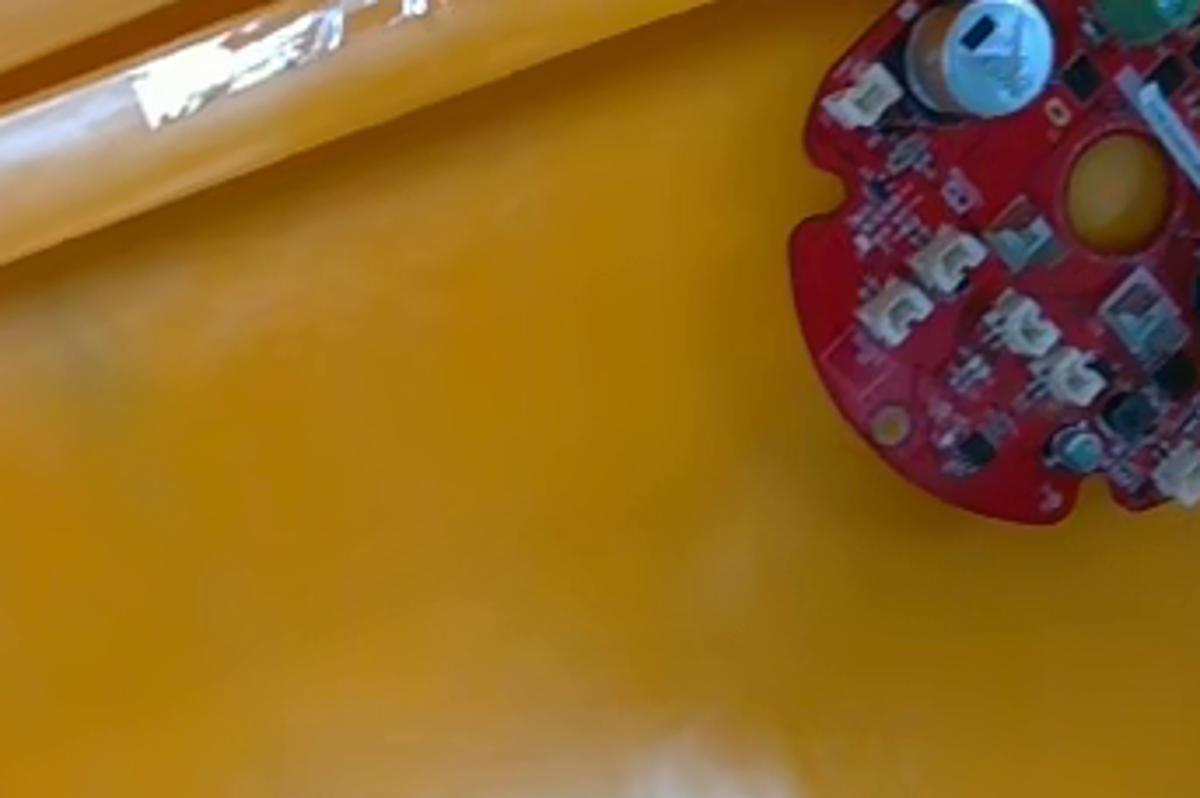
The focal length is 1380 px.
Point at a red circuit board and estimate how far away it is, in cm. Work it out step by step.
Position in the image: (956, 411)
Endpoints: (990, 516), (1104, 40)
Size in the image = √((1104 − 990)² + (516 − 40)²) = 489 px
Actual size ≈ 7.4 cm
Distance = focal length × actual size / size in the image = 1380 × 7.4 / 489 = 20.9 cm
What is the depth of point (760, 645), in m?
0.242
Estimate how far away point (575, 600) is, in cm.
23.6
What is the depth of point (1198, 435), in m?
0.220
